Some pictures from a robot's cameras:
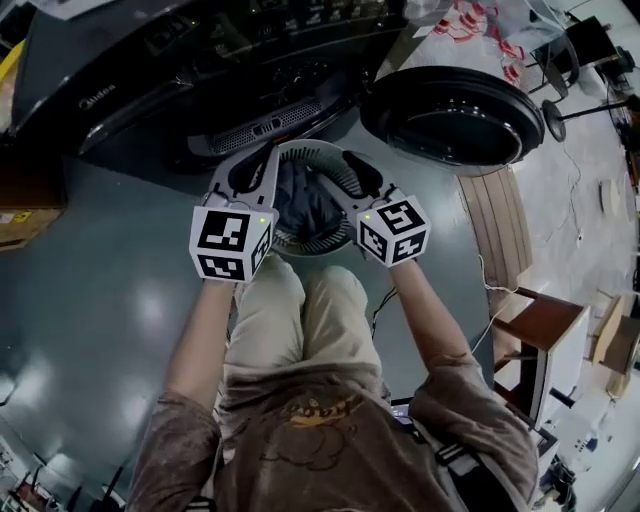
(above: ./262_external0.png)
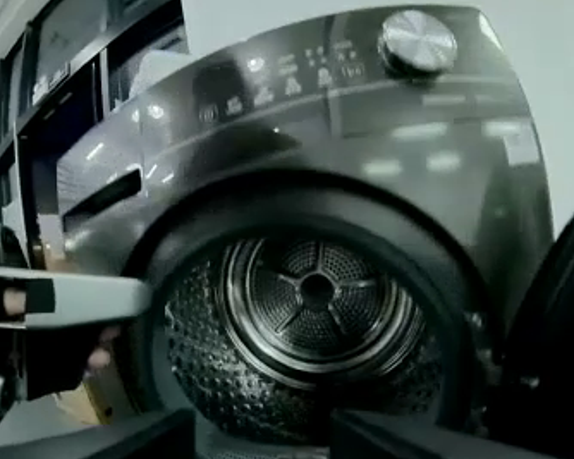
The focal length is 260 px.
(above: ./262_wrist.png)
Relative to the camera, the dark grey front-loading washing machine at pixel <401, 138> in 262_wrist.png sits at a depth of 210 mm.
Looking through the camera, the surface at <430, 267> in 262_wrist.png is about 217 mm away.
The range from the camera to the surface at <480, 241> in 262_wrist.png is 197 mm.
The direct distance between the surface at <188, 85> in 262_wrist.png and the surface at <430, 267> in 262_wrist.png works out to 291 mm.
